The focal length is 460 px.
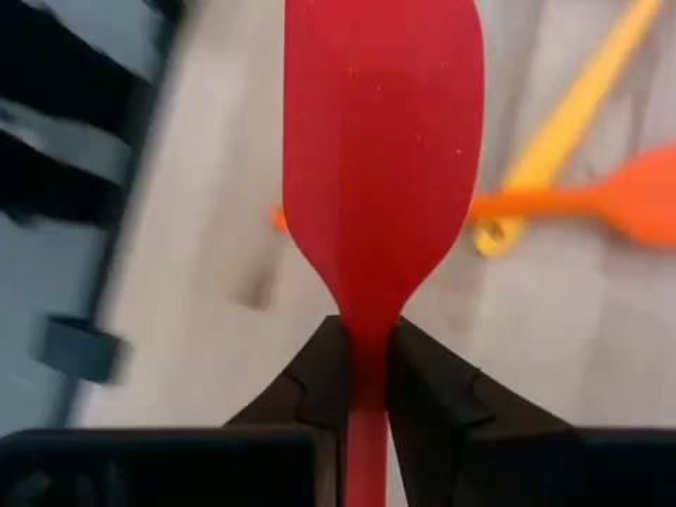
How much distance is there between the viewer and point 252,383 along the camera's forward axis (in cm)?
22.6

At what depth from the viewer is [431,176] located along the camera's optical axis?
3.44 inches

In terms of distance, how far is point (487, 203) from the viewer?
0.644 ft

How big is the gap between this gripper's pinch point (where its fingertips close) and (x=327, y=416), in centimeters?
4.9

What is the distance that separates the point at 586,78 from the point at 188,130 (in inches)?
7.74

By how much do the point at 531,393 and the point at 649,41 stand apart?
160 mm

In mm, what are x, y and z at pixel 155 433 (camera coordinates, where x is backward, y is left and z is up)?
(-35, 14, -14)

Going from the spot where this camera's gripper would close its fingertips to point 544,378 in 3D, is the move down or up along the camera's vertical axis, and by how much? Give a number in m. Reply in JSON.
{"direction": "down", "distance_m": 0.034}

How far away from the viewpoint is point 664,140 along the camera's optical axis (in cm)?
19.7

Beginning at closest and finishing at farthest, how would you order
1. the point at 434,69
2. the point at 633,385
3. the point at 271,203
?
1. the point at 434,69
2. the point at 633,385
3. the point at 271,203

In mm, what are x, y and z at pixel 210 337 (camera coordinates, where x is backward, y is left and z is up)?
(-233, 66, -43)

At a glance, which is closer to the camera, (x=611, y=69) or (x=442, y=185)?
(x=442, y=185)

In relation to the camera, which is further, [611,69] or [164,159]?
[164,159]

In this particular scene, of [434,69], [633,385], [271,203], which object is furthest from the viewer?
[271,203]

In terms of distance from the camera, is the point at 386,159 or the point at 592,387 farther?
the point at 592,387

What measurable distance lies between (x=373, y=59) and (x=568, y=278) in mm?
156

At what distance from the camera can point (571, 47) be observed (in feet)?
0.691

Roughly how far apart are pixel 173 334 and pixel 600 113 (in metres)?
0.229

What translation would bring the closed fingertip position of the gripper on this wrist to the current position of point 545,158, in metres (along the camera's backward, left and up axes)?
(-0.090, -0.083, 0.060)

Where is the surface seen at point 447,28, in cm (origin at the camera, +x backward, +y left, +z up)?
(-8.2, -1.9, 4.0)

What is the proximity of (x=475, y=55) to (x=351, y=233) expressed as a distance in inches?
1.54

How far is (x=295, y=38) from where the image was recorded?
85mm

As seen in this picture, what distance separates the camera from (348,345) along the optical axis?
89mm

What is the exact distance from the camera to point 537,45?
214 millimetres

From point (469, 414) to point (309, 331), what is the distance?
0.162 meters

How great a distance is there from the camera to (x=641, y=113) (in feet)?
0.659

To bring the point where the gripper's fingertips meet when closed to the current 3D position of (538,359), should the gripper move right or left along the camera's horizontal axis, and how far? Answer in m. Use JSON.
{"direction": "right", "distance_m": 0.080}
